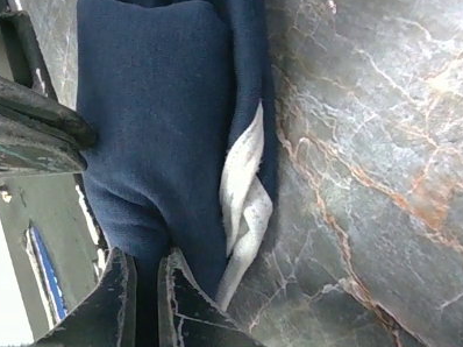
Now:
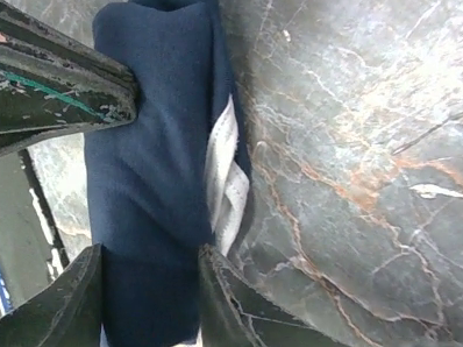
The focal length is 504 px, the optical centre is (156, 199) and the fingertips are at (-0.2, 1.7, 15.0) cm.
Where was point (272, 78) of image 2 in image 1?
[316, 60]
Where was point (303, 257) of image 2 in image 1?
[354, 280]
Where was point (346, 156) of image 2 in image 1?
[406, 158]
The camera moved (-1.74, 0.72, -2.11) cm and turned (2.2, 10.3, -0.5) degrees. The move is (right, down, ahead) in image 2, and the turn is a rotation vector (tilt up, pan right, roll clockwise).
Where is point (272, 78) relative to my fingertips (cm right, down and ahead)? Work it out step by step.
In image 1: (316, 60)
Lens distortion: small
Corrected for the turn = (316, 60) rotated by (-2.2, -10.3, 0.5) degrees = (221, 87)
Disparity in x = 221 - 272 = -51 px
Pixels from centre = 221 - 156 = 65 px
Depth = (focal length · move right - pixels from centre · move ahead) / disparity = (504 · (-1.74) - 65 · (-2.11)) / (-51) = (-876.96 - (-137.15)) / (-51) = -739.81 / (-51) = 14.5 cm
Right of the camera = (x - centre x) · depth / focal length = (272 - 156) · 14.5 / 504 = 3.3 cm
Down from the camera = (y - centre y) · depth / focal length = (78 - 199) · 14.5 / 504 = -3.5 cm
From the fingertips = (right, down, depth) - fingertips = (3.3, -3.5, 14.5) - (-0.2, 1.7, 15.0) = (3.5, -5.2, -0.5) cm
Is that point where the fingertips would close? no
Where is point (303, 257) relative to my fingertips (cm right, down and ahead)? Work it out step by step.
In image 1: (354, 280)
Lens distortion: small
Corrected for the turn = (354, 280) rotated by (-2.2, -10.3, 0.5) degrees = (256, 297)
Disparity in x = 256 - 303 = -47 px
Pixels from centre = 256 - 156 = 100 px
Depth = (focal length · move right - pixels from centre · move ahead) / disparity = (504 · (-1.74) - 100 · (-2.11)) / (-47) = (-876.96 - (-211)) / (-47) = -665.96 / (-47) = 14.2 cm
Right of the camera = (x - centre x) · depth / focal length = (303 - 156) · 14.2 / 504 = 4.1 cm
Down from the camera = (y - centre y) · depth / focal length = (257 - 199) · 14.2 / 504 = 1.6 cm
From the fingertips = (right, down, depth) - fingertips = (4.1, 1.6, 14.2) - (-0.2, 1.7, 15.0) = (4.3, -0.1, -0.8) cm
Is that point where the fingertips would close? maybe
